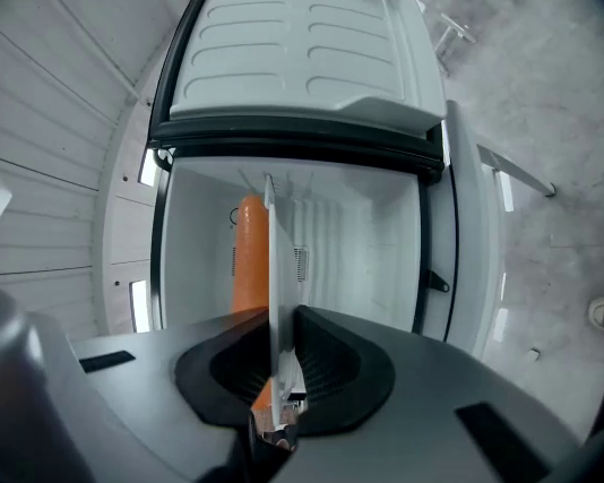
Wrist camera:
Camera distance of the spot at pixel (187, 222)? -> I'd say 269 mm.
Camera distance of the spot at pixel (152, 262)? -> I'd say 213 mm.
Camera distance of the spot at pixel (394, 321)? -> I'd say 285 mm.
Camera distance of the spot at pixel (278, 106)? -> I'd say 168 mm.
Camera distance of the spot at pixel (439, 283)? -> I'd say 237 mm.
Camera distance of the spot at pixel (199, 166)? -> I'd say 231 mm.
